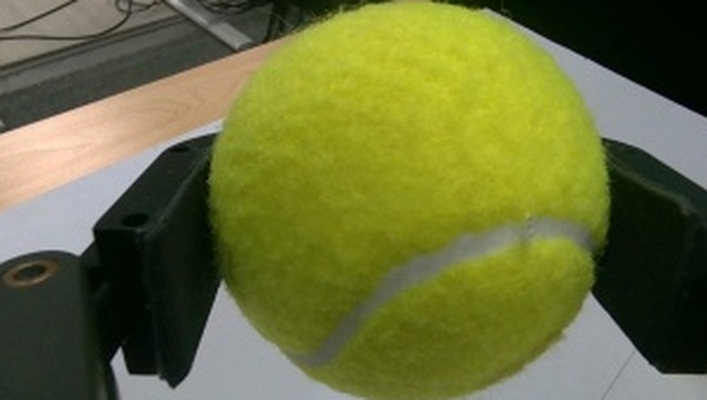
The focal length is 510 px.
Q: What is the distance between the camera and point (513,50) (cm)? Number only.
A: 7.8
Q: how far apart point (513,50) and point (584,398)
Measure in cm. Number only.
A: 22.8
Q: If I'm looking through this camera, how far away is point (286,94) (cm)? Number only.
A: 7.8
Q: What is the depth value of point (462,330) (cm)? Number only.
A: 7.2
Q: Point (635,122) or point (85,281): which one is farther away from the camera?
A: point (635,122)
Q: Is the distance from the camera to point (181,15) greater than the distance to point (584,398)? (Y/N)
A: Y
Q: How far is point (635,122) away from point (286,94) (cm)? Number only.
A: 44.4
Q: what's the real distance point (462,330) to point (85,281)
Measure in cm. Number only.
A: 5.4
